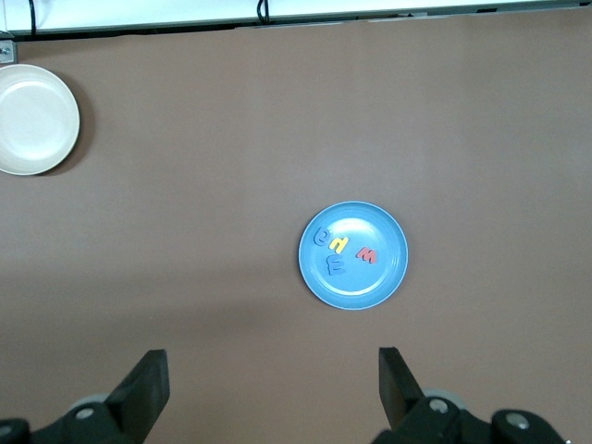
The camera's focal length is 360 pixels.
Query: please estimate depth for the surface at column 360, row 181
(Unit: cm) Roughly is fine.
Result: 67 centimetres
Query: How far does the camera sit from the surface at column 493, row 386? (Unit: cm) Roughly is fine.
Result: 67 centimetres
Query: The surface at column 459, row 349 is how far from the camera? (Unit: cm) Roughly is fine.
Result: 67 centimetres
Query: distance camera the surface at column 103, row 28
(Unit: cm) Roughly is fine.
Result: 65 centimetres
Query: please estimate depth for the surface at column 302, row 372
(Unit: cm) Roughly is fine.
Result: 67 centimetres
